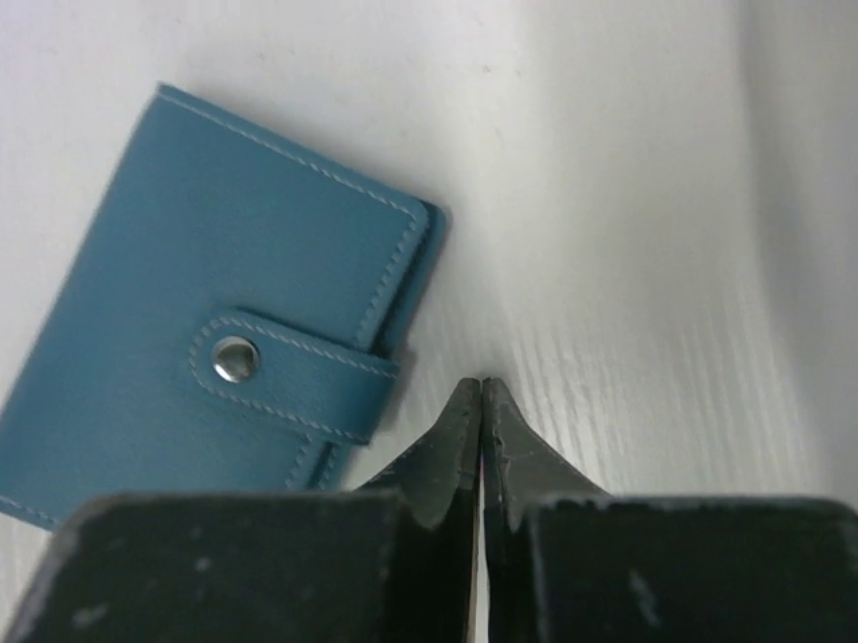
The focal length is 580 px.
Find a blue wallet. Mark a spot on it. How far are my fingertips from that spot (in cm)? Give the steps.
Where the fingertips would meet: pixel (480, 389), depth ≈ 15.0 cm
Blue wallet: pixel (211, 371), depth ≈ 13.0 cm
Ahead = object depth - fingertip depth = 13.0 - 15.0 = -2.0 cm
Right of the fingertips ≈ -6.0 cm
Down from the fingertips ≈ -0.6 cm
Distance = √(ahead² + right² + down²) = √((-2.0)² + (-6.0)² + (-0.6)²) = 6.4 cm
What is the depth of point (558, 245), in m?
0.15
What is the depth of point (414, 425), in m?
0.15
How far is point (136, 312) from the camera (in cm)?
13.1
